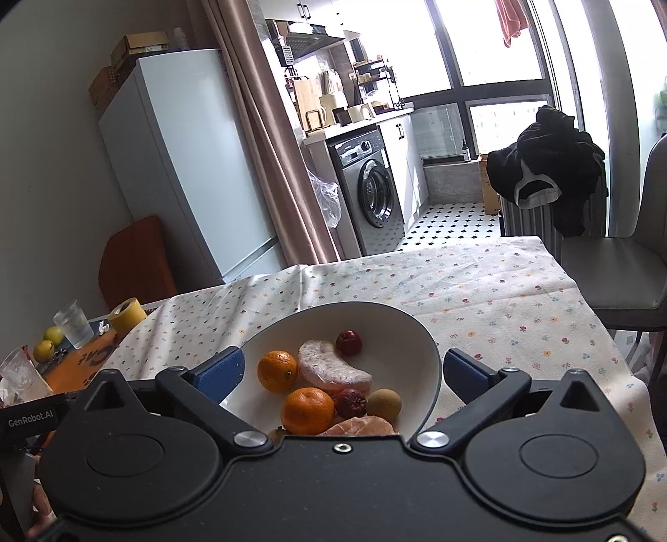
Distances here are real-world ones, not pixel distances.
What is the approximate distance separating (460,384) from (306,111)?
1715 mm

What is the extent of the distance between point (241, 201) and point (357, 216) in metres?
0.787

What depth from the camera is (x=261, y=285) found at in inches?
19.67

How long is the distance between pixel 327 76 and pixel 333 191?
57.18 inches

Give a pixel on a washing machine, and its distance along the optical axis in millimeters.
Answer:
[371, 184], 1865 millimeters

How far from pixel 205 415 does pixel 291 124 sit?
52.01 inches

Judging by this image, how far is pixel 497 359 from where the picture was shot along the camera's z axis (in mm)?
245

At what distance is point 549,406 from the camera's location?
6.0 centimetres

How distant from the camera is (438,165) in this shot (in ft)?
8.341

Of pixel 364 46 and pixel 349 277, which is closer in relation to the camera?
pixel 349 277

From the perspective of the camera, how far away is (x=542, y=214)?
0.943 m

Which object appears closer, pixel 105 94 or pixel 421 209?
pixel 105 94

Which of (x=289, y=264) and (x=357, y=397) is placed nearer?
(x=357, y=397)

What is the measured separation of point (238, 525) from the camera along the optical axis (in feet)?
0.110

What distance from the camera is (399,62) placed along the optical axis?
7.505ft

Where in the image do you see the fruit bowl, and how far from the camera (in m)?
(421, 334), 0.258 m

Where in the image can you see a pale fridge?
(179, 167)

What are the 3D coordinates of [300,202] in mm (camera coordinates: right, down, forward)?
(-177, -308, 1292)

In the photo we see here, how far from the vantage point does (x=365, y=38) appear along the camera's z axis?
226.4cm

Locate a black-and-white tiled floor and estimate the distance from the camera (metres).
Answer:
[450, 221], 2.326 metres

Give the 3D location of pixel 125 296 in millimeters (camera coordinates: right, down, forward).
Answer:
(-890, 89, 1051)
